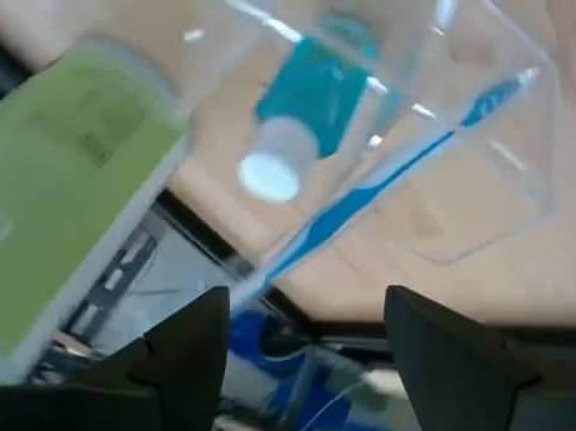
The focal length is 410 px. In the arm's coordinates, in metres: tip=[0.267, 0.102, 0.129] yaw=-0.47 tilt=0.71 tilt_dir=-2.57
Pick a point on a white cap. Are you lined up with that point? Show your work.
White cap: pixel (274, 166)
Going straight down, the gripper lands at: (409, 44)
Gap right in the picture ~ -0.027 m
Gap up in the picture ~ -0.002 m
Picture right, in the arm's axes = (cos(yaw), sin(yaw)) = (cos(-0.47), sin(-0.47)) = (0.892, -0.453)
Picture up, in the arm's axes = (-sin(yaw), cos(yaw)) = (0.453, 0.892)
Move = gap right * picture right + gap up * picture up = -0.027 * (0.892, -0.453) + (-0.002) * (0.453, 0.892) = (-0.025, 0.010) m
Goal = tip + move = (0.267, 0.102) + (-0.025, 0.010) = (0.242, 0.112) m
Length of the move = sqrt((-0.025)**2 + 0.010**2) = 0.027 m
Lined up (within 0.02 m)? 0.027 >= 0.02, so no
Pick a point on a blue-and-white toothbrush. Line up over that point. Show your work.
Blue-and-white toothbrush: pixel (421, 151)
Going straight down, the gripper lands at: (409, 44)
Gap right in the picture ~ 0.023 m
Gap up in the picture ~ -0.062 m
Picture right, in the arm's axes = (cos(yaw), sin(yaw)) = (cos(-0.47), sin(-0.47)) = (0.892, -0.453)
Picture up, in the arm's axes = (-sin(yaw), cos(yaw)) = (0.453, 0.892)
Move = gap right * picture right + gap up * picture up = 0.023 * (0.892, -0.453) + (-0.062) * (0.453, 0.892) = (-0.008, -0.066) m
Goal = tip + move = (0.267, 0.102) + (-0.008, -0.066) = (0.259, 0.036) m
Length of the move = sqrt((-0.008)**2 + (-0.066)**2) = 0.066 m
Already lined up (within 0.02 m)? 0.066 >= 0.02, so no
